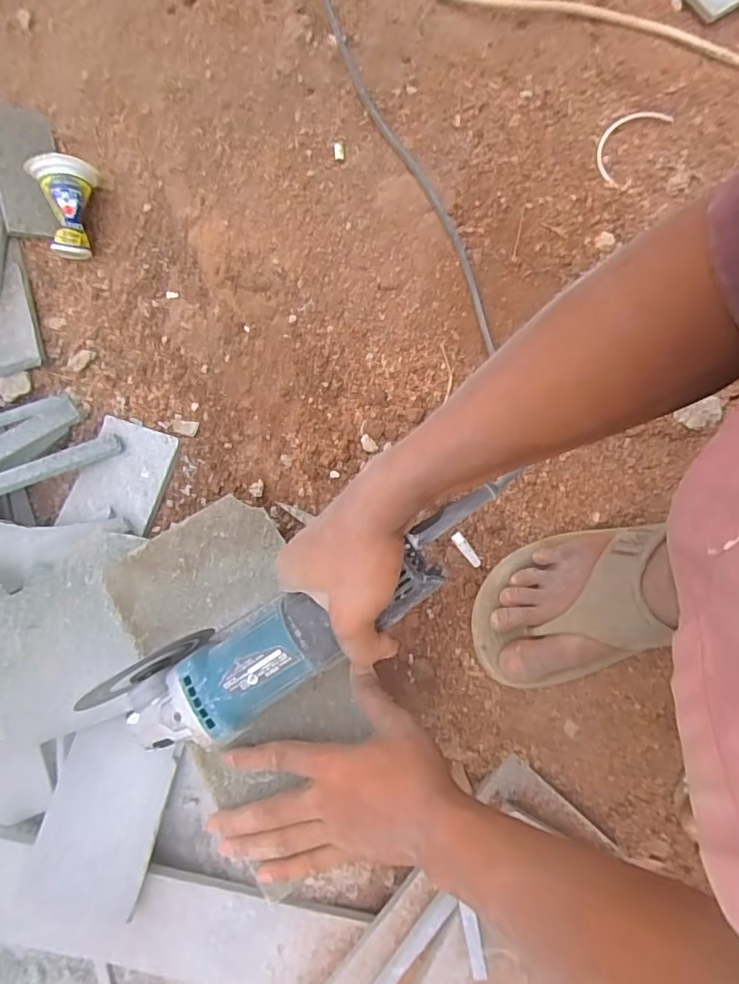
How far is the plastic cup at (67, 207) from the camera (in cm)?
56.5
